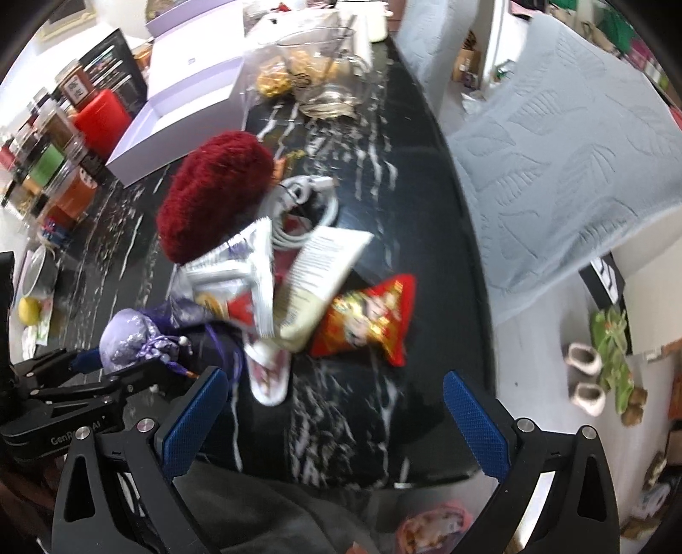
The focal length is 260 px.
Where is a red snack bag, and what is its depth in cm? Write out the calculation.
Pixel: (371, 320)
Edge pixels: (326, 311), (410, 321)
Apparent size = √((410 - 326)² + (321 - 311)²) = 85 px
Real size ≈ 4.9 cm
Distance from the camera = focal length · real size / apparent size = 260 · 4.9 / 85 = 15.0 cm
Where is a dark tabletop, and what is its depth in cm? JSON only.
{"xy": [375, 205], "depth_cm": 21.6}
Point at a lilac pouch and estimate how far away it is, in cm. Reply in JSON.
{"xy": [128, 337], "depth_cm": 15.1}
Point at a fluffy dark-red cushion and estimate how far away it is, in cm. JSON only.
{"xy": [213, 192], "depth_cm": 13.5}
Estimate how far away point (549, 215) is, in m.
0.278
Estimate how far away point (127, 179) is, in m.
0.284
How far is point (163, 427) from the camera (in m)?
0.062
